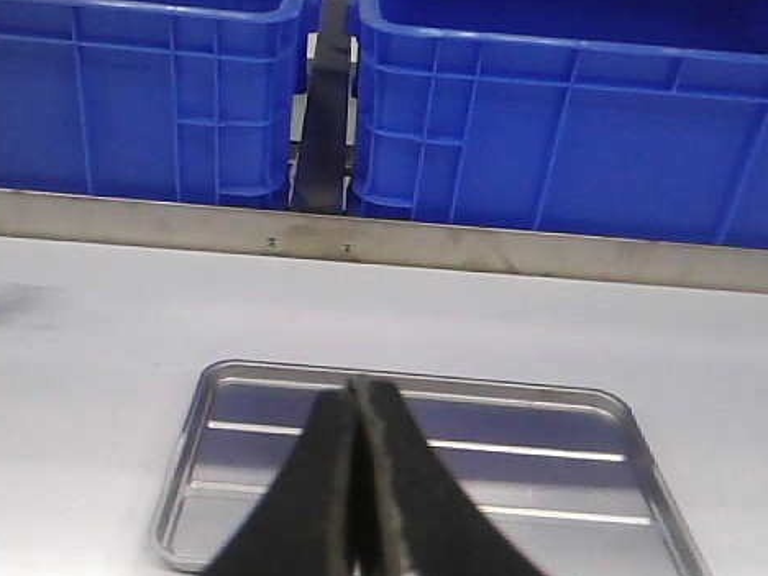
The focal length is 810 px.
Q: in gripper frame, up/down to the metal tray located at [537, 480]? In centimeters, please. A rough figure will do. Leave out the unit. Count up as positive.
A: -19
Q: Sideways move to line up with the metal tray located at [537, 480], please. In centimeters, please. A rough figure will do. Leave out the unit. Count right as positive.
A: +9
Q: How much distance separates the camera from the metal tray located at [537, 480]? In centimeters, please. A rough figure will do. Leave out the unit.
A: 40
